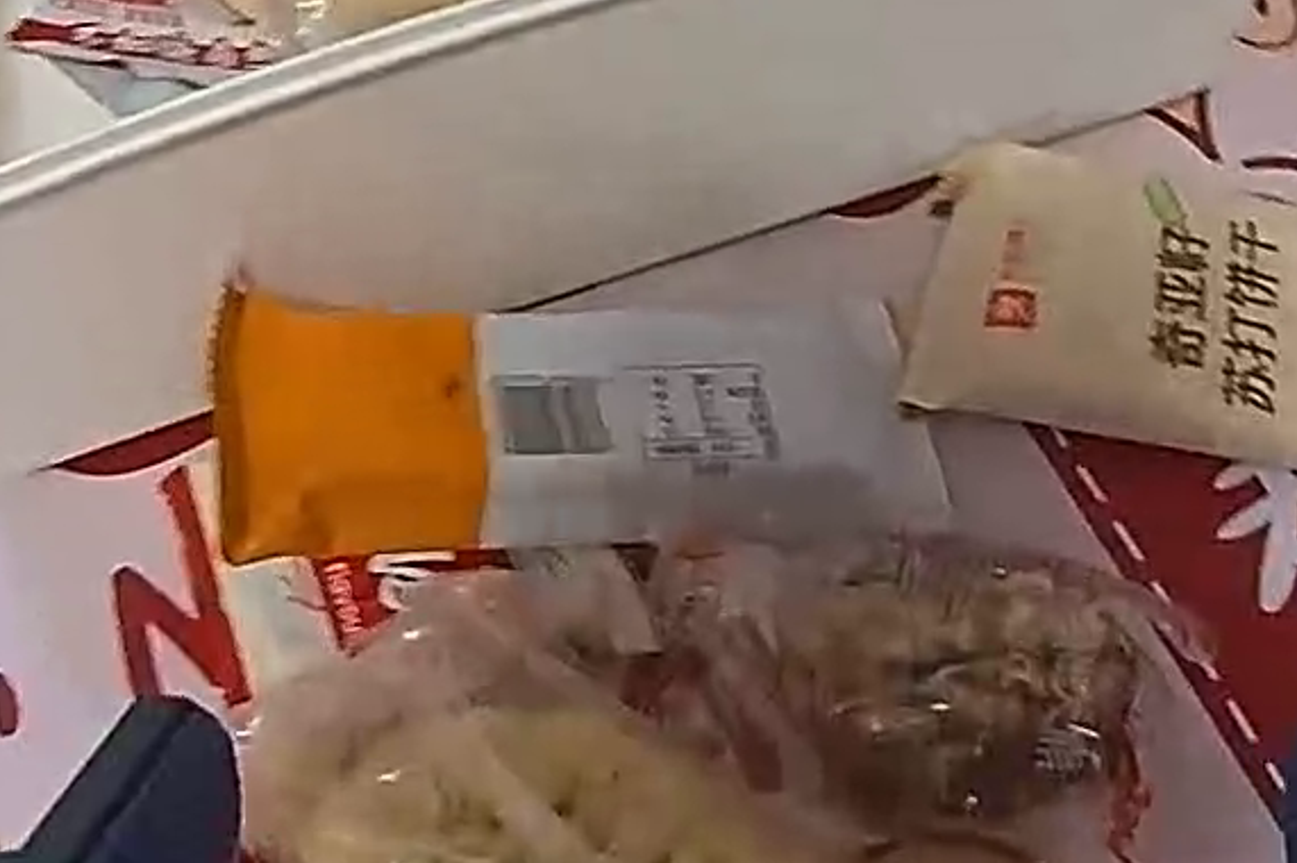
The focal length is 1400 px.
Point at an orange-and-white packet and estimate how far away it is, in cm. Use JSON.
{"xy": [357, 430], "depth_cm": 21.6}
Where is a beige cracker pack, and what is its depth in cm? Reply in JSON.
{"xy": [1089, 298], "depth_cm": 26.0}
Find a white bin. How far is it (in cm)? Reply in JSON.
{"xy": [3, 246], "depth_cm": 20.1}
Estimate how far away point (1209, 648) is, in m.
0.236
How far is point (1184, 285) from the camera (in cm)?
26.1
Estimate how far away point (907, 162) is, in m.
0.282
